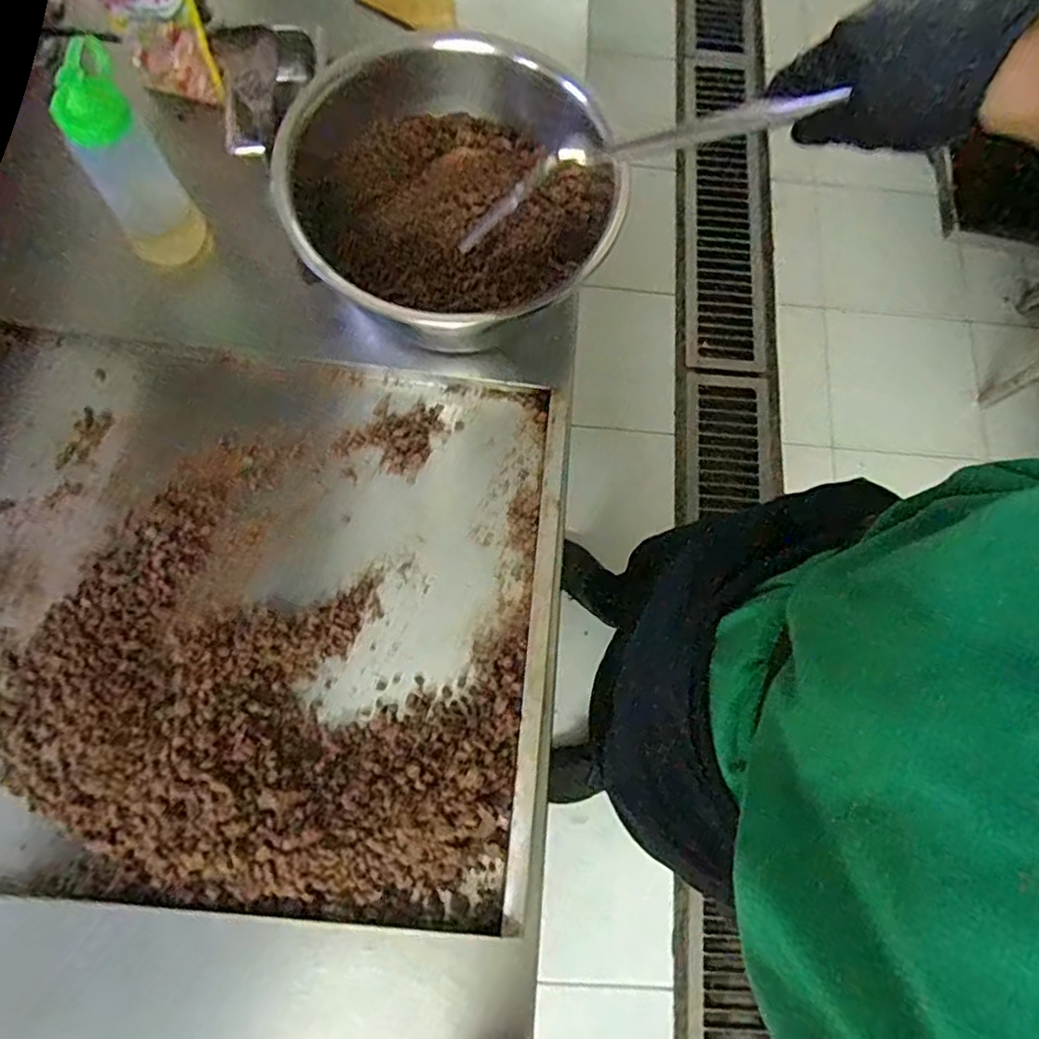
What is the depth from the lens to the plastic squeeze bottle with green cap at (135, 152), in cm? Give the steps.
Opposite edges: (65, 49), (189, 263)
Physical size across the line of sight ≈ 24.2 cm
Size in pixels = sqrt((189 - 65)^2 + (263 - 49)^2) = 247 px
Focal length ≈ 660 px
Depth = focal length * physical size / size in pixels = 660 * 24.2 / 247 = 64.7 cm
